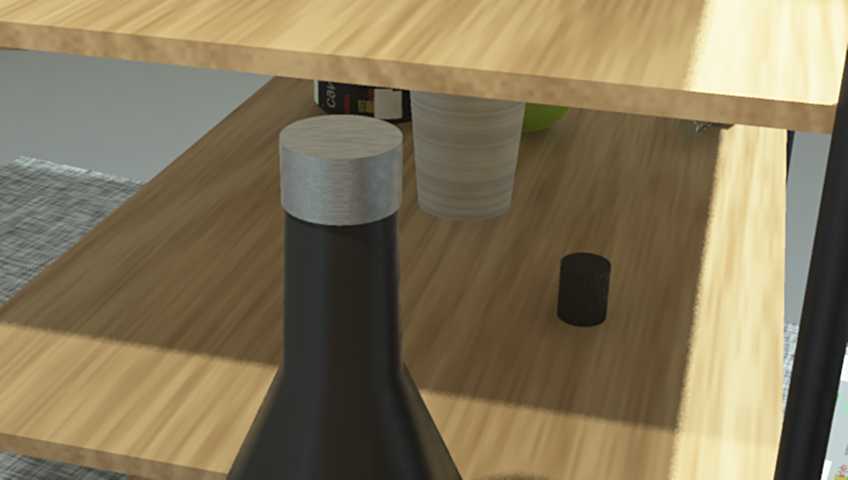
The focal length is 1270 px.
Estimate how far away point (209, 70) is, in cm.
343.4
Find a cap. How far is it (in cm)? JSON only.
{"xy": [583, 289], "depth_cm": 51.2}
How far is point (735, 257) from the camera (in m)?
0.581
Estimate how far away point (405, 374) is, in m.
0.336
